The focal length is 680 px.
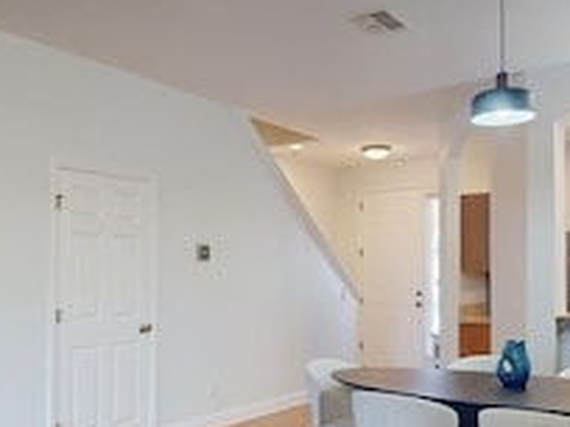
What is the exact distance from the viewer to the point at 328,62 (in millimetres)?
4711

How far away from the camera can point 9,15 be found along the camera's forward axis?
12.7 feet

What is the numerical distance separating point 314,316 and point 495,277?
2.35 metres

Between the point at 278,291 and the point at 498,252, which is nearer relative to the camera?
the point at 498,252

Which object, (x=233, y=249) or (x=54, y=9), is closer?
(x=54, y=9)

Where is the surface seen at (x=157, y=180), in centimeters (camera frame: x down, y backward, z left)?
(-24, -521, 98)

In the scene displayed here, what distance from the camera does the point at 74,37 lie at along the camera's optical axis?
4232mm

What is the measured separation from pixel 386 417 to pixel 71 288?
257 cm

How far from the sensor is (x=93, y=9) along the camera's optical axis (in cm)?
378

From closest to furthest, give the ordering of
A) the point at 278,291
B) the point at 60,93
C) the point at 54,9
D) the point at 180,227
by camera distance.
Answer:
1. the point at 54,9
2. the point at 60,93
3. the point at 180,227
4. the point at 278,291

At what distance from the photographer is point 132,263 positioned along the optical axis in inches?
196

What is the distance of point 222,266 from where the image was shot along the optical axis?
5.75 meters

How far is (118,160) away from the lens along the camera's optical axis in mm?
4909

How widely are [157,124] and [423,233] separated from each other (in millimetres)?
4138

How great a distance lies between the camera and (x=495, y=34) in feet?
13.8

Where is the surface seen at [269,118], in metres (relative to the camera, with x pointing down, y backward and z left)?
(-0.84, -6.30, 0.15)

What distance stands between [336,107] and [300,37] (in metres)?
1.74

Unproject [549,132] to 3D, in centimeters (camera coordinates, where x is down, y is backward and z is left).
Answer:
(-53, -473, -179)

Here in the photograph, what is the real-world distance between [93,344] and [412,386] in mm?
2384

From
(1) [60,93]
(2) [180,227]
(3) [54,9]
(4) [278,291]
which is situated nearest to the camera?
(3) [54,9]

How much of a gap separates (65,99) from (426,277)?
504cm

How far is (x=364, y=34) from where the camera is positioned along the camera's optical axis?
418 cm

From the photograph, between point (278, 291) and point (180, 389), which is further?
point (278, 291)
